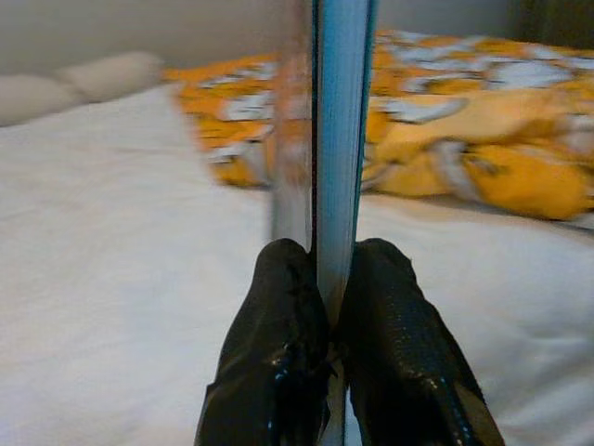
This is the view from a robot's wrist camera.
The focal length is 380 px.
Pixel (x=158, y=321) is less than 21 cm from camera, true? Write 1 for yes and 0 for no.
0
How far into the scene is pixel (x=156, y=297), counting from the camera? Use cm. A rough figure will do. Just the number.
41
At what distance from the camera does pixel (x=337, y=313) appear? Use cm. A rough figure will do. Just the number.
8
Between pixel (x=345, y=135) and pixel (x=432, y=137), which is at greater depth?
pixel (x=432, y=137)
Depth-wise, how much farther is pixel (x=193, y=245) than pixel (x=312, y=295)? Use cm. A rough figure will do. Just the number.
40
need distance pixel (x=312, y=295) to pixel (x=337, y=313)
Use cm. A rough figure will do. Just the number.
1
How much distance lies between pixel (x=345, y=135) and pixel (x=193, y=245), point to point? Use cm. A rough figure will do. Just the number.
43
